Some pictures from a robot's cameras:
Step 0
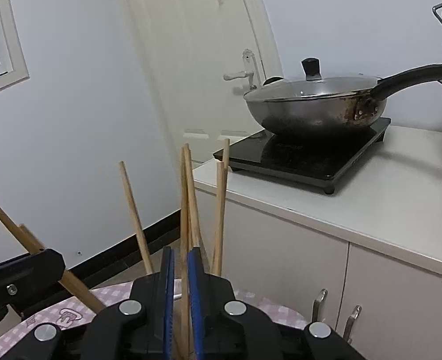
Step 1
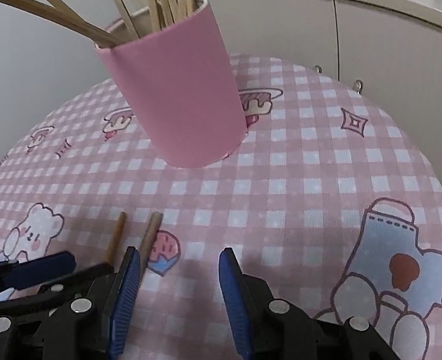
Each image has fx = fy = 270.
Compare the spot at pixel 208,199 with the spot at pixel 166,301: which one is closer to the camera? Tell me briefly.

The spot at pixel 166,301, it seems.

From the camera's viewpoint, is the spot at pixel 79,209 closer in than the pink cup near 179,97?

No

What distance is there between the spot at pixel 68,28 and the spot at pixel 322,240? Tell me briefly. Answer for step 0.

Close to 159.6 cm.

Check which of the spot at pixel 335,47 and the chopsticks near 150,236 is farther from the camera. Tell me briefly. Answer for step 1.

The spot at pixel 335,47 lies farther out.

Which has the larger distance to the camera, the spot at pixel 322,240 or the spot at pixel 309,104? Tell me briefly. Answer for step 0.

The spot at pixel 309,104 sits farther back.

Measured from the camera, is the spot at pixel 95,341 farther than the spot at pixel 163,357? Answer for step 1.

No

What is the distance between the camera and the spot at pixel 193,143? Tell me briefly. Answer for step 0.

Its depth is about 147.1 cm.

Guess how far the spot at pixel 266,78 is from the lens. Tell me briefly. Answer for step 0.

That's 90.2 cm.

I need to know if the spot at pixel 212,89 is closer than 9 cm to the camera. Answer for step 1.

No

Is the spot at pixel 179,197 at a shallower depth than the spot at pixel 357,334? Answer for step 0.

No

